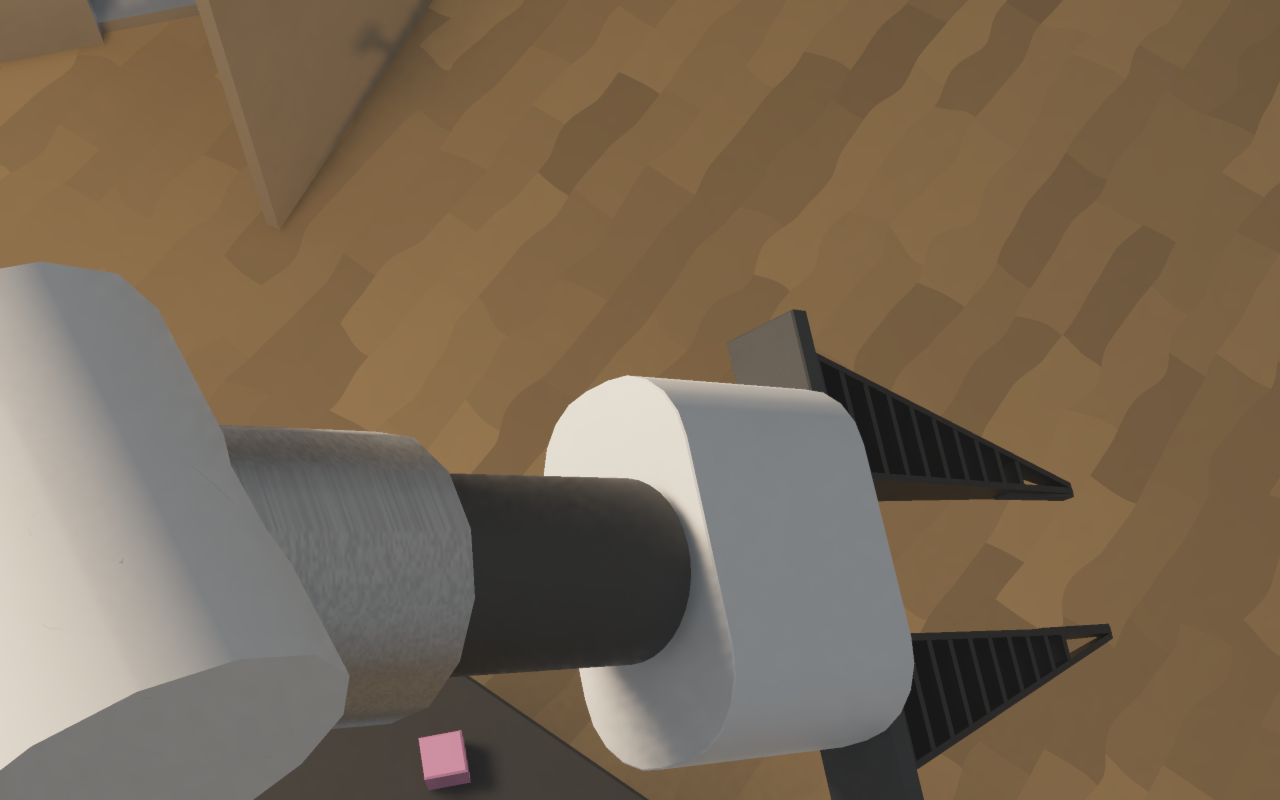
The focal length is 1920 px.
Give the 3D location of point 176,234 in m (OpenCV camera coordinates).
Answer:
(-0.442, -0.158, 1.832)

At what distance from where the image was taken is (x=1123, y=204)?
6.081 feet

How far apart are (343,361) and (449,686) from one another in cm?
92.4

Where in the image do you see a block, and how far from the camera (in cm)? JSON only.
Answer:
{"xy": [444, 760], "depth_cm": 84.8}

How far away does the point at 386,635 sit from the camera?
1.127 feet

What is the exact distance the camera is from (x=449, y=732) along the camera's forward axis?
855mm

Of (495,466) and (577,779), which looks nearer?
(577,779)

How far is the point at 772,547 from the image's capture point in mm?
421

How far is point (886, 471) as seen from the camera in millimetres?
485

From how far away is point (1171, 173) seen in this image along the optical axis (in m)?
1.870

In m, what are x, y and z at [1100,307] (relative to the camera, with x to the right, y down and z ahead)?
(0.432, -0.087, 1.802)

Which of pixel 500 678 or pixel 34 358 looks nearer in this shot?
pixel 34 358

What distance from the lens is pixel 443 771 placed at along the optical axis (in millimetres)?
846

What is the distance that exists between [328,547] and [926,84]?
5.422 feet

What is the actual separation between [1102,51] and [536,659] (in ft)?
5.481

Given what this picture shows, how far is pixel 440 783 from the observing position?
0.855 m

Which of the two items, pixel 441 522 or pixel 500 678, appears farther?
pixel 500 678
